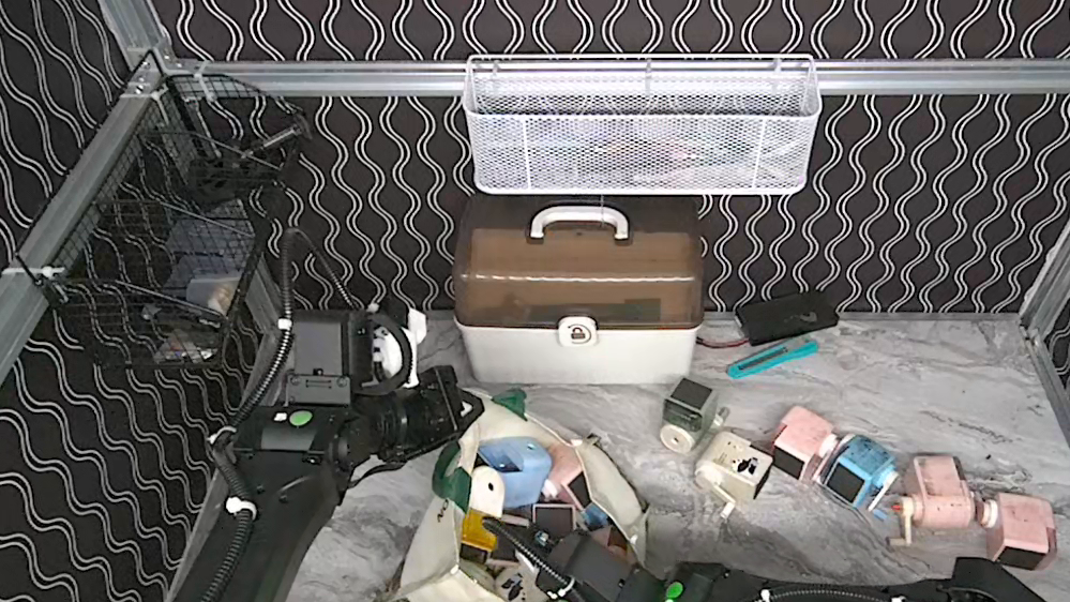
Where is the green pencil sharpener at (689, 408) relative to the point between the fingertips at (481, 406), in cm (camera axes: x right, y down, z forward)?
23.3, 0.4, 18.8
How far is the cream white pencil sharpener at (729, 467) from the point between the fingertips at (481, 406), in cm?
34.2
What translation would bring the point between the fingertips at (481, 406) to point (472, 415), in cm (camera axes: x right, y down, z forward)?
-0.4, 0.8, -2.6
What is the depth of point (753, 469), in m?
1.001
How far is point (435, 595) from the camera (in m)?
0.780
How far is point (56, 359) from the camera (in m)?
0.787
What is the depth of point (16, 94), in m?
0.732
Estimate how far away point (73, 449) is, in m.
0.809
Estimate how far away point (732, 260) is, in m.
1.198
